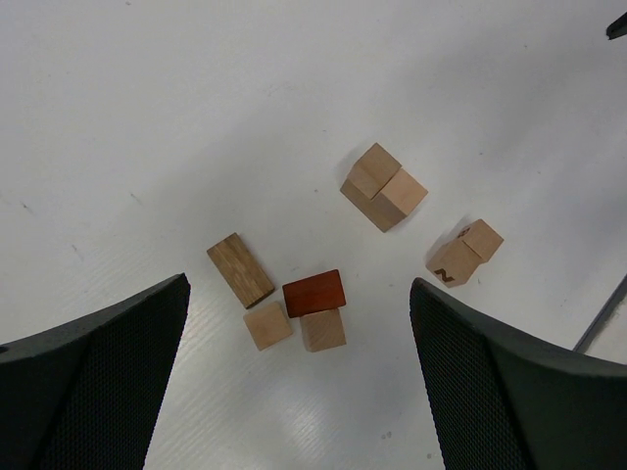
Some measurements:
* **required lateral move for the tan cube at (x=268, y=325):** Left
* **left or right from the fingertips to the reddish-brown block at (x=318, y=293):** Right
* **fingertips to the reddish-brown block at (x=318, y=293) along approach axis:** 3.3 inches
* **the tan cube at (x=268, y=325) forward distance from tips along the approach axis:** 2.2 inches
